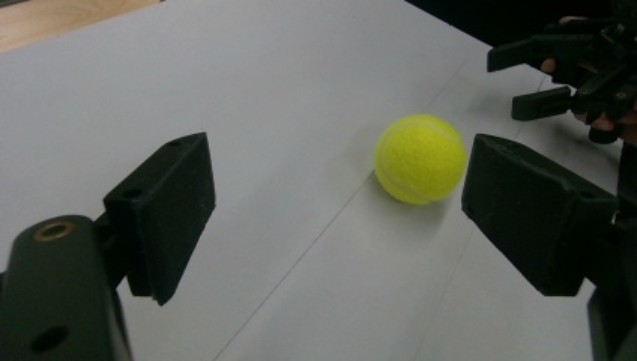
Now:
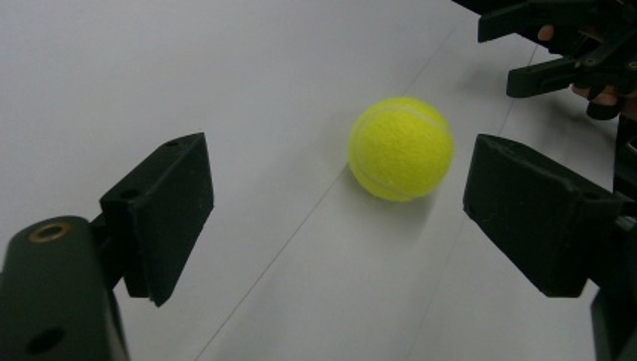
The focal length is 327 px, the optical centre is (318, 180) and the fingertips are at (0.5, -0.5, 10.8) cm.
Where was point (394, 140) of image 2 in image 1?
[415, 150]
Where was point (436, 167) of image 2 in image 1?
[451, 174]
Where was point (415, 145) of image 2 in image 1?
[433, 154]
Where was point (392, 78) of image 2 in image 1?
[412, 100]
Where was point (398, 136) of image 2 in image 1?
[419, 146]
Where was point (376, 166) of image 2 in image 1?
[399, 171]
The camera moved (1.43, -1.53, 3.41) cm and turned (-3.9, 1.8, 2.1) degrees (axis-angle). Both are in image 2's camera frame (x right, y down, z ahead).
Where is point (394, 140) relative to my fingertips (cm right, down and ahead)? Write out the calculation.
Same point in image 1: (415, 150)
Lens distortion: small
Corrected for the turn = (415, 150) rotated by (3.9, -1.8, -2.1) degrees = (403, 124)
Shift in y = 124 − 140 = -16 px
Pixels from centre = 124 − 180 = -56 px
Depth = (focal length × move down − pixels from centre × move ahead) / shift = (327 × (-1.53) − (-56) × 3.41) / (-16) = (-500.31 − (-190.96)) / (-16) = -309.35 / (-16) = 19.3 cm
Right of the camera = (x − centre x) × depth / focal length = (394 − 318) × 19.3 / 327 = 4.5 cm
Down from the camera = (y − centre y) × depth / focal length = (140 − 180) × 19.3 / 327 = -2.4 cm
From the fingertips = (right, down, depth) − fingertips = (4.5, -2.4, 19.3) − (0.5, -0.5, 10.8) = (4.0, -1.9, 8.5) cm
Is that point where the fingertips would close? no
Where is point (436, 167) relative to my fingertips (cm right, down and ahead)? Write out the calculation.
Same point in image 1: (451, 174)
Lens distortion: small
Corrected for the turn = (451, 174) rotated by (3.9, -1.8, -2.1) degrees = (439, 147)
Shift in y = 147 − 167 = -20 px
Pixels from centre = 147 − 180 = -33 px
Depth = (focal length × move down − pixels from centre × move ahead) / shift = (327 × (-1.53) − (-33) × 3.41) / (-20) = (-500.31 − (-112.53)) / (-20) = -387.78 / (-20) = 19.4 cm
Right of the camera = (x − centre x) × depth / focal length = (436 − 318) × 19.4 / 327 = 7.0 cm
Down from the camera = (y − centre y) × depth / focal length = (167 − 180) × 19.4 / 327 = -0.8 cm
From the fingertips = (right, down, depth) − fingertips = (7.0, -0.8, 19.4) − (0.5, -0.5, 10.8) = (6.5, -0.3, 8.6) cm
Is that point where the fingertips would close? no
